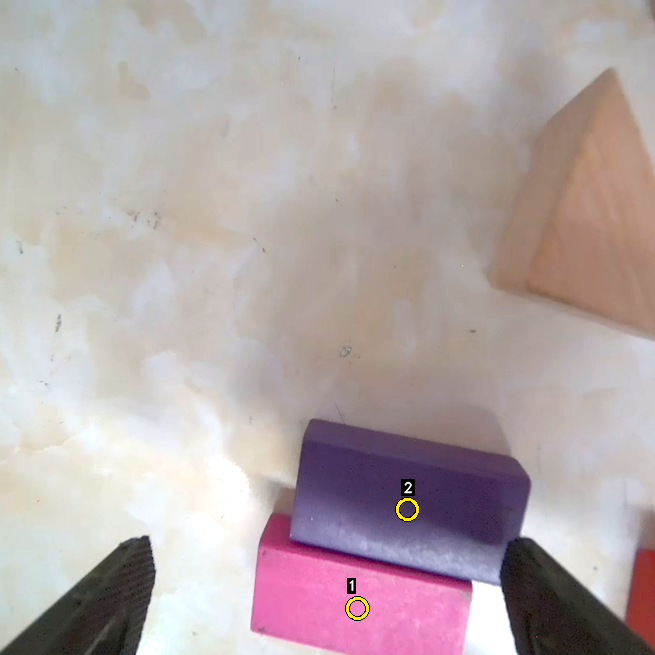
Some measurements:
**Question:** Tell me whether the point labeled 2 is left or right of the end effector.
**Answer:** Going by the photo, right.

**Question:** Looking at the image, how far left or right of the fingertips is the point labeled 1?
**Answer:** 0.4 in to the right, more or less.

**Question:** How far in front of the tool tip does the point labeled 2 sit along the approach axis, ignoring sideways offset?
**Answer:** Close to 0.5 in.

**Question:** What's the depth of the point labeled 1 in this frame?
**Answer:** It's about 4.4 in away.

